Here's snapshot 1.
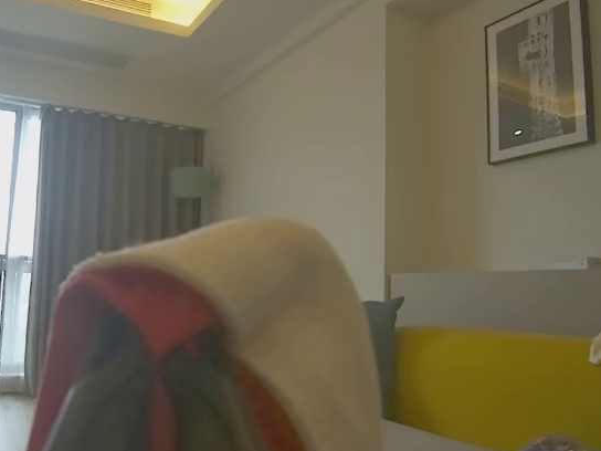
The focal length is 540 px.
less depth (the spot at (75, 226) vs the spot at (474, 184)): The spot at (474, 184)
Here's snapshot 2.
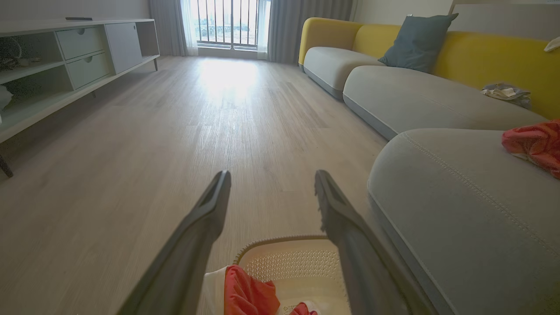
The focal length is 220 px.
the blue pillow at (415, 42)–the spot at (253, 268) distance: 1.86 metres
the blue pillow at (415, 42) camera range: 1.55 metres
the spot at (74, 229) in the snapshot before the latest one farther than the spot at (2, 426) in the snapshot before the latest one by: 0.97 metres
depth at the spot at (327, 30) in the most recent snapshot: 2.54 metres
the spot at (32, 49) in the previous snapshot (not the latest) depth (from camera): 3.05 metres
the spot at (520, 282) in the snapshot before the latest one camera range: 1.91 metres
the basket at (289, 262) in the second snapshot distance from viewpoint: 0.52 metres
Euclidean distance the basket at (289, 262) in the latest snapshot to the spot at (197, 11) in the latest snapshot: 3.48 metres
